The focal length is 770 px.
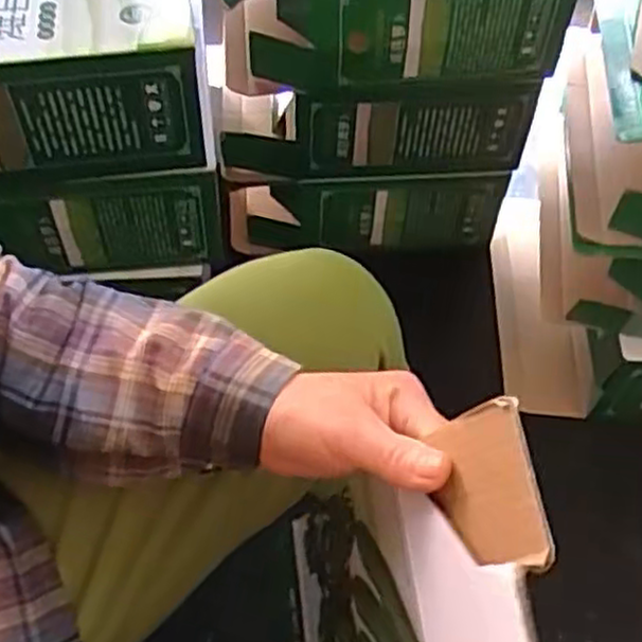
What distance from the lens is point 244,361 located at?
0.397 metres

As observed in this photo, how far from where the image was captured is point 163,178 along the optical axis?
2.400ft

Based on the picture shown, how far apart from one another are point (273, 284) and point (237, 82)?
16.12 inches

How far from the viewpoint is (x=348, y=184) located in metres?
0.971

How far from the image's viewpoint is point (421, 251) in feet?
3.481

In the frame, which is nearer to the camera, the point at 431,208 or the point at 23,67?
the point at 23,67

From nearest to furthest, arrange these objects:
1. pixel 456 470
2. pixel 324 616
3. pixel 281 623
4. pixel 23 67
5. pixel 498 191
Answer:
pixel 456 470 < pixel 324 616 < pixel 23 67 < pixel 281 623 < pixel 498 191

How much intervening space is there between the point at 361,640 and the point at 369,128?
1.977 feet

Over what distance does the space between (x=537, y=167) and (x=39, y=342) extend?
1.025 metres

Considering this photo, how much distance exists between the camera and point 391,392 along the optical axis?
1.229ft

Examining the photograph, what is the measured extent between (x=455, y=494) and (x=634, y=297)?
21.07 inches

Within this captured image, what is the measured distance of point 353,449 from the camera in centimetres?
35.9

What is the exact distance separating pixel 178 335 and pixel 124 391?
41 millimetres

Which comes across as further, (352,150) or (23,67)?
(352,150)

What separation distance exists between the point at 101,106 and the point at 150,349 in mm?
340

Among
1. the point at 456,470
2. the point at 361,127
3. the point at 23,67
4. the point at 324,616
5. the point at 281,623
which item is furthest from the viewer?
the point at 361,127

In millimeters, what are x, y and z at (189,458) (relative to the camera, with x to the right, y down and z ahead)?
(-70, 73, 409)

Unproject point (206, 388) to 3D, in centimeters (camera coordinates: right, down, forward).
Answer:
(-5.8, 3.4, 38.9)

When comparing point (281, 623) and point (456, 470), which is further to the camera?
point (281, 623)

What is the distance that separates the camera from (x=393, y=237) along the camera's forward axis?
1.046 meters

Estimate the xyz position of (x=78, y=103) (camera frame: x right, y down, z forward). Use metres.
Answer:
(-0.206, -0.185, 0.645)

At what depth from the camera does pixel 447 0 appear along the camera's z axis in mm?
751

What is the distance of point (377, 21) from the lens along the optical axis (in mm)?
775
